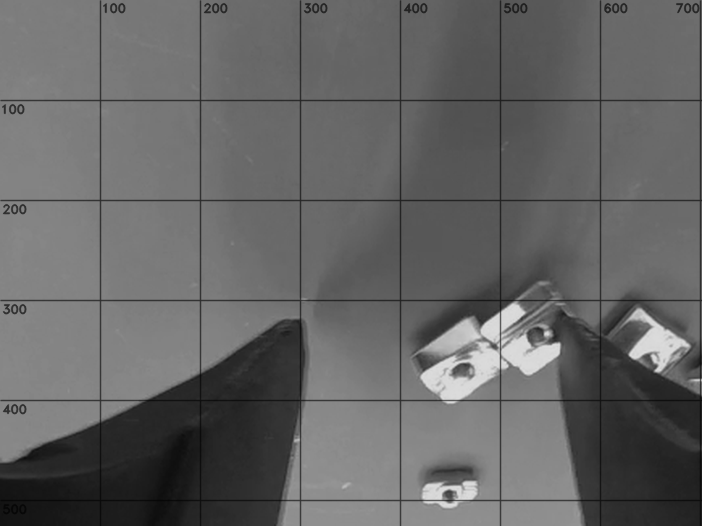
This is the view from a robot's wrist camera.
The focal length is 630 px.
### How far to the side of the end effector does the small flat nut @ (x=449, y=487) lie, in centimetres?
0.6cm right

